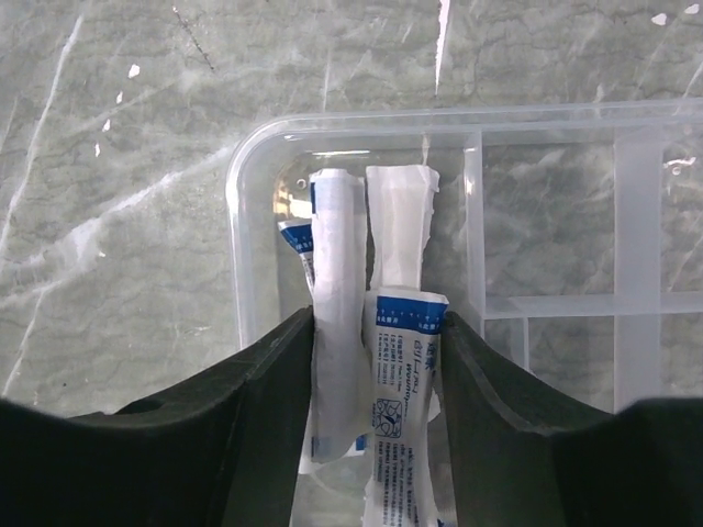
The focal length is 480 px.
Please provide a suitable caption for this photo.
A black gripper is positioned around slender white packets in a clear divided container.
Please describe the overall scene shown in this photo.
Two black gripper fingers reach in from the bottom of the view, over a clear plastic container with dividers. Several slim white packets, some with blue bands and printed text, lie in its left-hand compartment. The container rests on a grey, marble-patterned surface with pale streaks.
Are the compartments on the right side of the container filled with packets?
No, they appear empty.
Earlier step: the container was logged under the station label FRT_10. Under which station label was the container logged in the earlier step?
FRT_10
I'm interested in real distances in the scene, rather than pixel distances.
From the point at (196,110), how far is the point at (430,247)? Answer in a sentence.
Between the point at (196,110) and the point at (430,247), the distance is 9.1 cm.
